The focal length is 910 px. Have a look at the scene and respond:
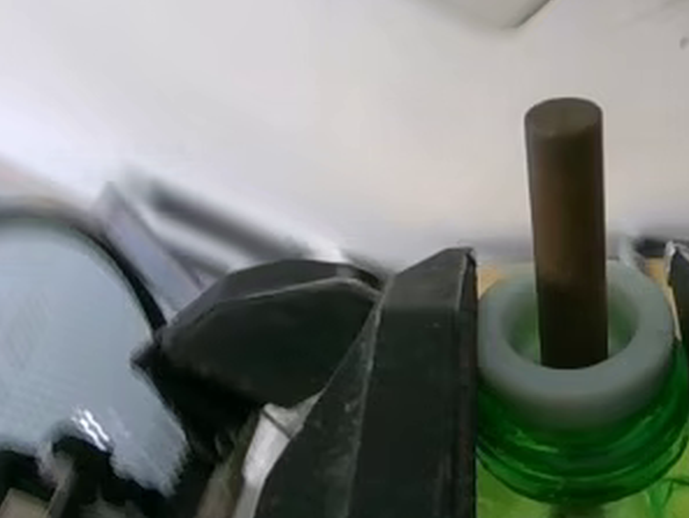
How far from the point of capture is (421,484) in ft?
0.21

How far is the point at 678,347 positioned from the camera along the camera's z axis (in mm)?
90

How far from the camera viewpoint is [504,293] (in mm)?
94

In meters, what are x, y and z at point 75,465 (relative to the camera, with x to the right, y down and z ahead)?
(-0.051, 0.040, 0.188)

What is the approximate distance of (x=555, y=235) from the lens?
84 millimetres

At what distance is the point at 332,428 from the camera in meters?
0.07

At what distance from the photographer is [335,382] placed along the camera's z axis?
0.08 meters

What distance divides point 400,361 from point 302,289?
0.09 metres

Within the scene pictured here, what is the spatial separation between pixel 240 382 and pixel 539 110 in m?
0.12

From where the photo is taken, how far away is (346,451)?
6.9cm

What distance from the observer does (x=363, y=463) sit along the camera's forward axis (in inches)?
2.62

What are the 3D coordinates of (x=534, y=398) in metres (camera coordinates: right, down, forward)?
(0.018, 0.013, 0.084)

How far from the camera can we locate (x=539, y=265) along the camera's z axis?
8.7 cm

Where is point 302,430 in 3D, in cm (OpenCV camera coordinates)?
(-0.3, 1.3, 7.3)
